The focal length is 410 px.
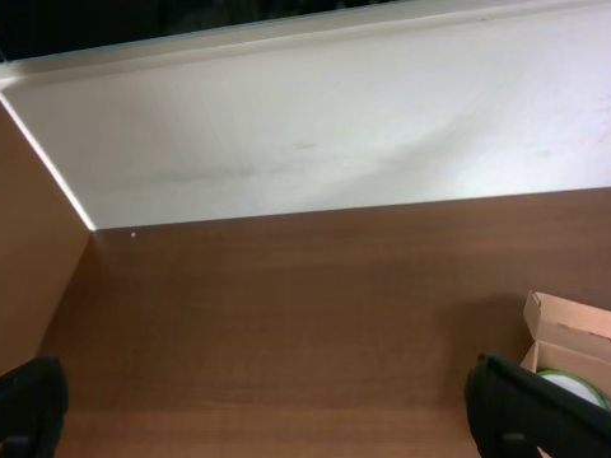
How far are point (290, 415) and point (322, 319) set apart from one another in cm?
16.9

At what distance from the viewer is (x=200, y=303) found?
0.768m

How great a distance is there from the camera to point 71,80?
69.0 cm

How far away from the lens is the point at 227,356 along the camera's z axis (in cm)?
68.4

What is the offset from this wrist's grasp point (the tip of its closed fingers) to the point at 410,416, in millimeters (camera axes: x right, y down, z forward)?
(156, 232, 501)

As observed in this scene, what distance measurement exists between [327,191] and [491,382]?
2.617 feet

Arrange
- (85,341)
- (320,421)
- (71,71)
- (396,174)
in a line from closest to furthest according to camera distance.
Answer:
1. (320,421)
2. (71,71)
3. (85,341)
4. (396,174)

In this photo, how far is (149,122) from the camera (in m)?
0.752

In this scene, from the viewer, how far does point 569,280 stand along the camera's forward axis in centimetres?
73.0

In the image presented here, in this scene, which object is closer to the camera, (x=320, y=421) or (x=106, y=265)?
(x=320, y=421)

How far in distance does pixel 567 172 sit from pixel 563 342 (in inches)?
14.61

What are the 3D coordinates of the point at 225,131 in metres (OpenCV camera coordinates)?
(-0.151, -0.183, 0.769)

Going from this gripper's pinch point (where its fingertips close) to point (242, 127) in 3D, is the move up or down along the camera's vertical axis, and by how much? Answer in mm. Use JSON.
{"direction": "up", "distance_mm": 223}

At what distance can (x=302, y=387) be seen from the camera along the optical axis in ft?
2.091

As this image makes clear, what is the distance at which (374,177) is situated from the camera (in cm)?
85.2

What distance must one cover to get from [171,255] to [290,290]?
0.281 m

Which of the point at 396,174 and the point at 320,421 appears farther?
the point at 396,174

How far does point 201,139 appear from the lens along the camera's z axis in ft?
2.558

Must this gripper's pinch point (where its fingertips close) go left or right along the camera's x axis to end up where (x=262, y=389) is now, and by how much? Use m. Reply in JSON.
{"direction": "left", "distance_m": 0.059}

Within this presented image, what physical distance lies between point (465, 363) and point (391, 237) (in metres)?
0.279

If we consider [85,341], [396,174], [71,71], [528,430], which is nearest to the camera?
[528,430]

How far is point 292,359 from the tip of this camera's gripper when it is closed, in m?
0.605

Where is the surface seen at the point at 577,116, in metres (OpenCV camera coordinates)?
(0.478, -0.199, 0.761)

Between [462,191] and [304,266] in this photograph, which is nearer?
[304,266]

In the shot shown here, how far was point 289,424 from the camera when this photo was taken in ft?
1.970

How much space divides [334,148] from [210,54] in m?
0.281

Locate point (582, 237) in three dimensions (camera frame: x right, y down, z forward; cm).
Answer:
(50.6, 1.5, 79.1)
